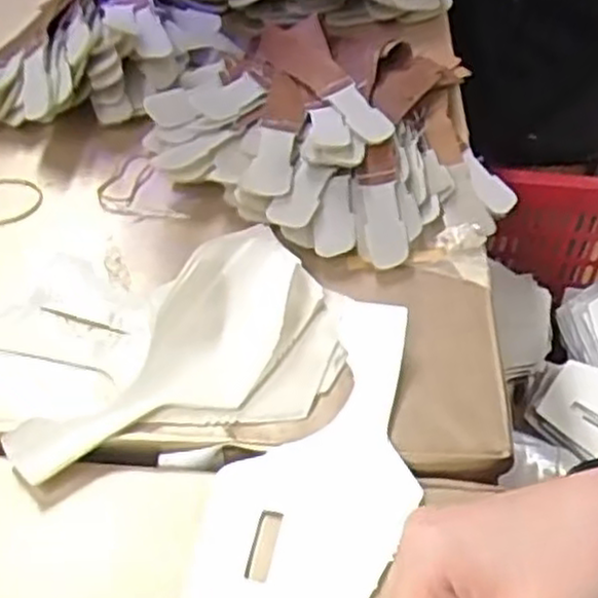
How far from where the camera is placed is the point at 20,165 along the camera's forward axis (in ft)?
1.712

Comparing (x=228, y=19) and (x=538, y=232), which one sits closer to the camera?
(x=228, y=19)

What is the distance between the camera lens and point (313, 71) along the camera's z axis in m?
0.524

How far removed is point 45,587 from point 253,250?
202 mm

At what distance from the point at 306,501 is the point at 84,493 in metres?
0.105

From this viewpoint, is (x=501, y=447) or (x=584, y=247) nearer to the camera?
(x=501, y=447)

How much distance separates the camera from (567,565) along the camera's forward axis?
0.874 feet

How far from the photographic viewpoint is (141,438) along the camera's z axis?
0.387 meters

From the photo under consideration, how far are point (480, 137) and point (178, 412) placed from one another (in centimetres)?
64.1

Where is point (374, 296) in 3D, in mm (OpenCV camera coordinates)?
(44, -1, 453)

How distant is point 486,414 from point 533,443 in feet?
0.982

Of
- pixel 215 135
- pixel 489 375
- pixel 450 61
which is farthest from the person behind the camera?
pixel 450 61

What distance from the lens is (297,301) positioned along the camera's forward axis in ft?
1.401

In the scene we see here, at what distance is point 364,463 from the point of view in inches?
14.79

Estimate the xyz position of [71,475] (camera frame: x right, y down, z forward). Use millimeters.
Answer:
(-108, 84, 372)

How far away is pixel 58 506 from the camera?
1.191 ft

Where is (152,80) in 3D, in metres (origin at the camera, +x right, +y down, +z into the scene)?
(-0.104, -0.155, 0.567)

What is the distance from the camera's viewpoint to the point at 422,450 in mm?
383

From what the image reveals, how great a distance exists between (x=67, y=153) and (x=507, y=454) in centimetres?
34.3

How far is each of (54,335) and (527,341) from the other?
0.523 metres

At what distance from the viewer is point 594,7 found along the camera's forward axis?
86.2cm

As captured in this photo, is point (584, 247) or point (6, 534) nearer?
point (6, 534)

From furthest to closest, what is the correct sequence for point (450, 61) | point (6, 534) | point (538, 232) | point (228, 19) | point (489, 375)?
1. point (538, 232)
2. point (228, 19)
3. point (450, 61)
4. point (489, 375)
5. point (6, 534)
